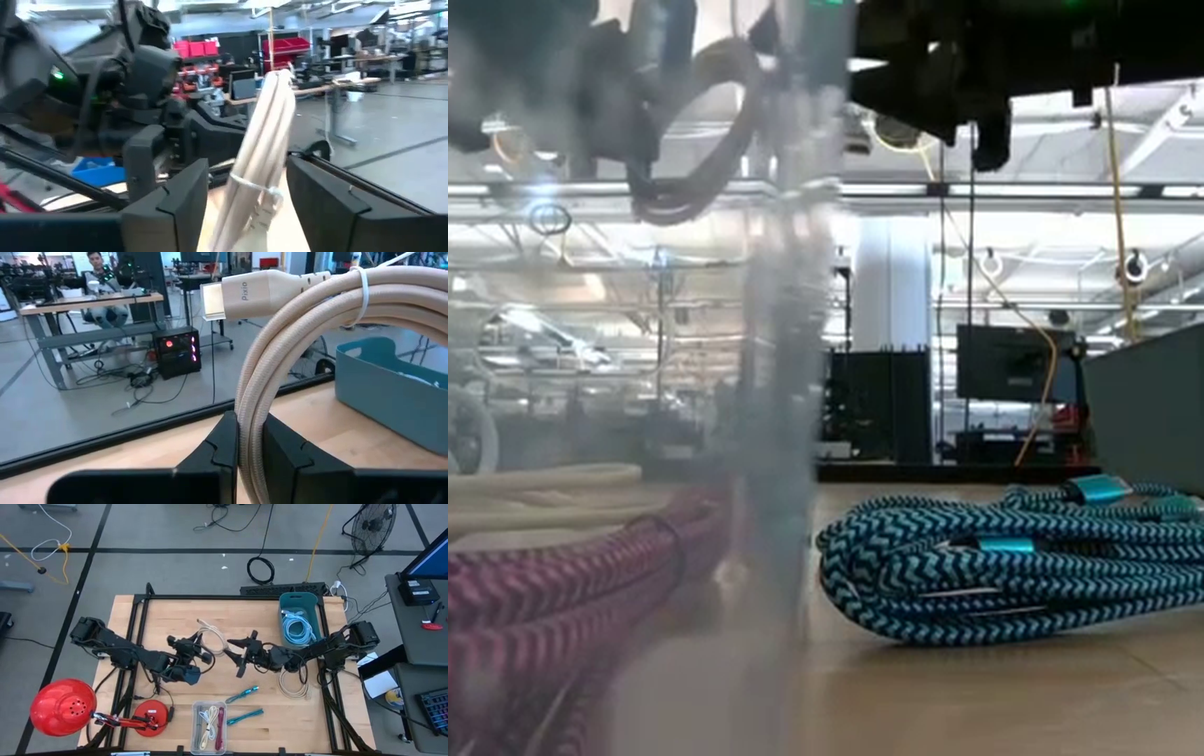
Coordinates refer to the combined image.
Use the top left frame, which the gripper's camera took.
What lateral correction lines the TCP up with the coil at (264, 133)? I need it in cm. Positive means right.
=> 0.9
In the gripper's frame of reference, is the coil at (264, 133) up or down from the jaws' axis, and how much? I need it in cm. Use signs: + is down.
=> -1.4
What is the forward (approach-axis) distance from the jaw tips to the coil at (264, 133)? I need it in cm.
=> 0.8
